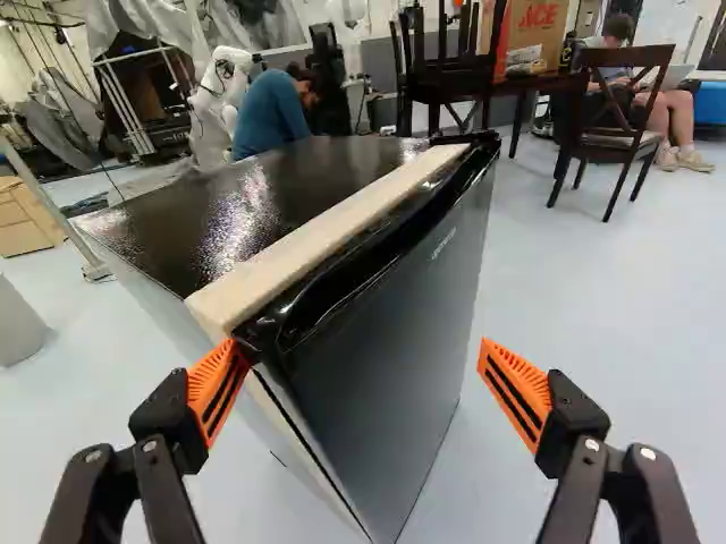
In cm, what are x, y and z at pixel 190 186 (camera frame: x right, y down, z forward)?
(-27.6, -14.5, 40.3)

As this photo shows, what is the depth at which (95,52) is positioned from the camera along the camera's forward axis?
10.428 ft

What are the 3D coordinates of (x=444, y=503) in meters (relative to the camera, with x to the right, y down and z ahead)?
(0.178, 0.563, 0.682)

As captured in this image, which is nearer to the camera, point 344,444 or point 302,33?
point 344,444

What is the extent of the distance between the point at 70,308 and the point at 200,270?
2.11 m

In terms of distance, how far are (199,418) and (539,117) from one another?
4.57 metres

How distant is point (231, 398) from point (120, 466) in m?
0.05

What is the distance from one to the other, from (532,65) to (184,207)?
2.33 metres

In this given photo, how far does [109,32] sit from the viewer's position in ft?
10.24

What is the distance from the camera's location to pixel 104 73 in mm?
3468

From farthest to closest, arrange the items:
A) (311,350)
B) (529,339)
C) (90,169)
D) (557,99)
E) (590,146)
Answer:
(90,169)
(557,99)
(590,146)
(529,339)
(311,350)

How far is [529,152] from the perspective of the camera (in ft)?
9.44

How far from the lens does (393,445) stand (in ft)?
1.32

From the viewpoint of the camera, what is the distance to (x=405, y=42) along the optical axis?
1864 mm

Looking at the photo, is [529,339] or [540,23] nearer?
[529,339]

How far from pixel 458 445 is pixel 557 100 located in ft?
11.74

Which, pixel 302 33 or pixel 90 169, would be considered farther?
pixel 90 169

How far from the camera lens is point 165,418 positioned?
10.3 cm

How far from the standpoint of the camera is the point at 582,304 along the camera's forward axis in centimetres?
116.2

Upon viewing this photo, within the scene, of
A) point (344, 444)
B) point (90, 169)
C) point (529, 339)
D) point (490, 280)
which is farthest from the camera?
point (90, 169)

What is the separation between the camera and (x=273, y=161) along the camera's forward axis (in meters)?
0.46

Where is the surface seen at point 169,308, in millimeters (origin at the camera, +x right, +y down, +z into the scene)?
(-181, 23, 238)

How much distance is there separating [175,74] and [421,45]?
3850 mm
